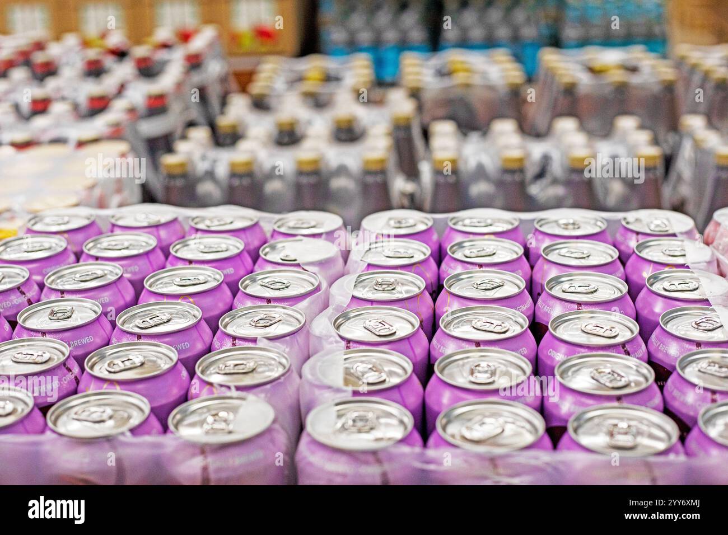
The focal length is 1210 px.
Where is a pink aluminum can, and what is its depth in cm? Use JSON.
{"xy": [357, 444], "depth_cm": 59.3}
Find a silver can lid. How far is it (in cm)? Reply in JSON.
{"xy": [490, 426], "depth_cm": 60.9}
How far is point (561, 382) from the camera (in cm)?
63.5
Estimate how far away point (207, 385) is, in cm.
64.8
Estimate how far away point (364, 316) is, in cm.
71.7
